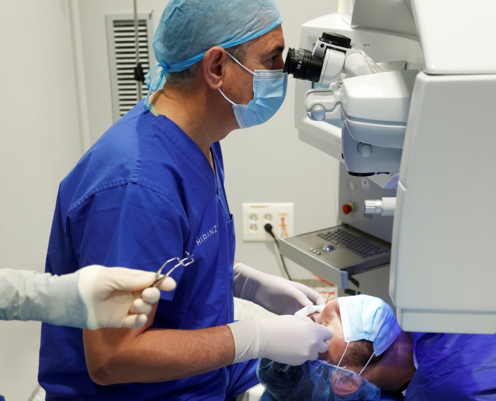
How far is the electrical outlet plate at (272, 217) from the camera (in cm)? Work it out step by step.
Endpoints: (241, 221), (294, 221)
Real span: about 24.0 cm
Span in pixels = 294 - 241 = 53 px
Focal length: about 520 px
Distance = focal length * real span / span in pixels = 520 * 24.0 / 53 = 235.5 cm
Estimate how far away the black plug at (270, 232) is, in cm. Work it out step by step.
Endpoints: (266, 223), (292, 279)
Real span: about 28.4 cm
Span in pixels = sqrt((292 - 266)^2 + (279 - 223)^2) = 62 px
Distance = focal length * real span / span in pixels = 520 * 28.4 / 62 = 238.2 cm
